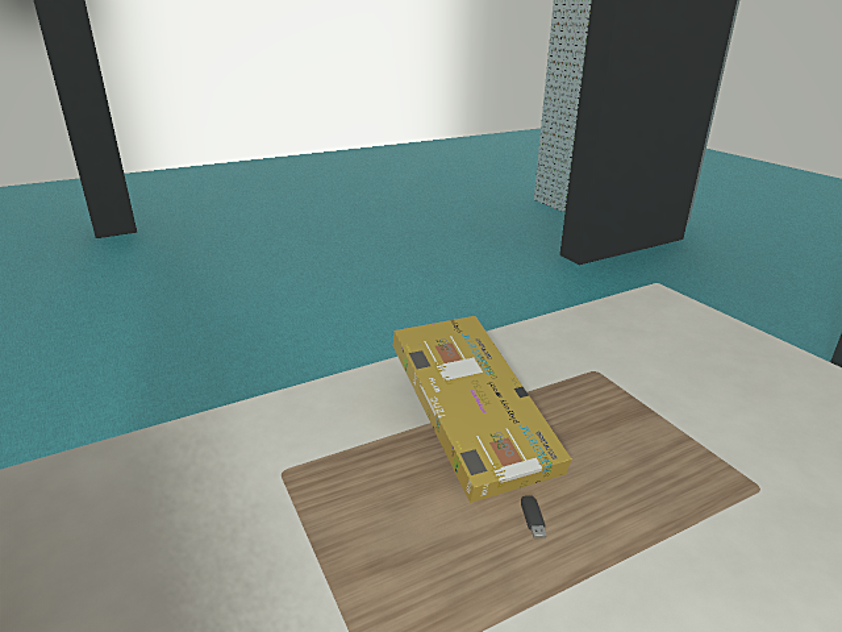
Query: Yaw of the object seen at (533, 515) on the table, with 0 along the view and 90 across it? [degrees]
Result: 5
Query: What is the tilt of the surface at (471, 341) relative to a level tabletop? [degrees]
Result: 13
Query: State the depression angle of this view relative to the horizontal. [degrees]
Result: 28
